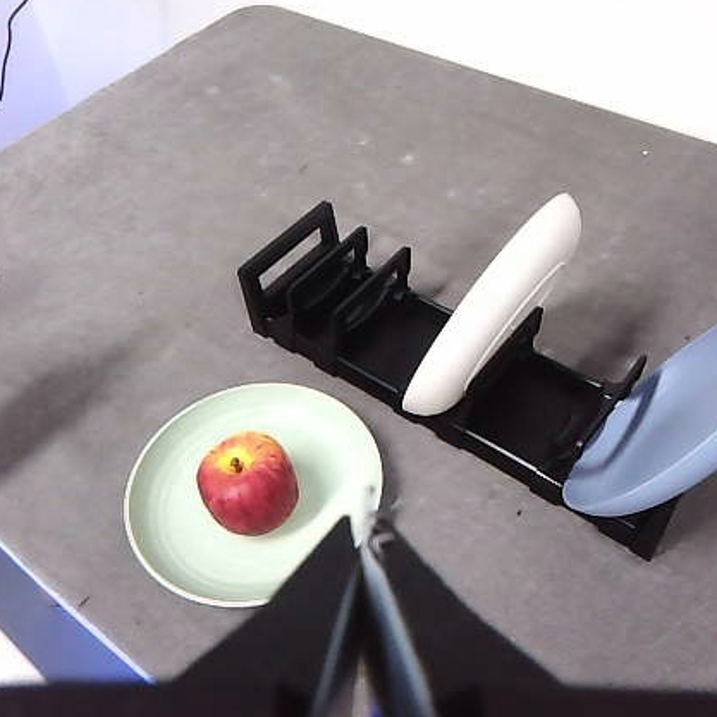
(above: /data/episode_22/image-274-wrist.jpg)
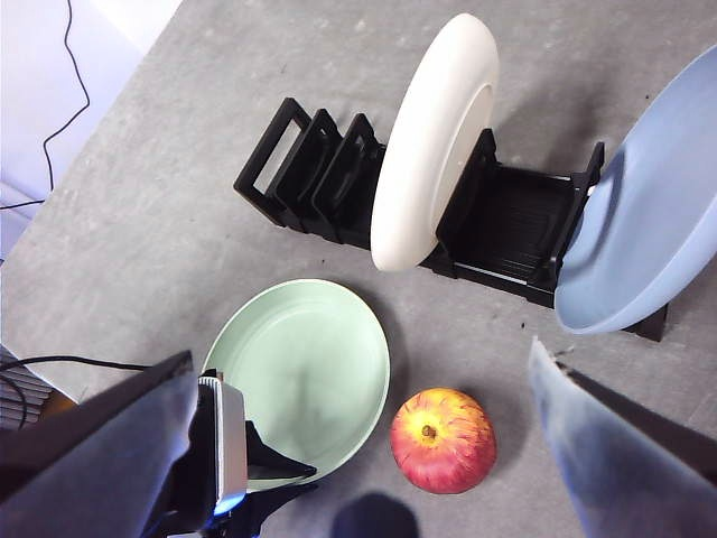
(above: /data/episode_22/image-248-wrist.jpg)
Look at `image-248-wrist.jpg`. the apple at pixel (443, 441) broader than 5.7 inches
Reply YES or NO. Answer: NO.
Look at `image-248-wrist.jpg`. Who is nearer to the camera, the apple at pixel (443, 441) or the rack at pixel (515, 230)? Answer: the apple
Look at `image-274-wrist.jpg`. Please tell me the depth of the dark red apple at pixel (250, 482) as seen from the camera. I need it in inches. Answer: Roughly 21.4 inches from the viewpoint.
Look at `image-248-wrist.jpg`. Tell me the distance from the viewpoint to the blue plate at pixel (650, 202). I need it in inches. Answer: 14.1 inches or so.
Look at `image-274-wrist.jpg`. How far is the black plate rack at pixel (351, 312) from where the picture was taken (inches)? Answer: Around 25.9 inches.
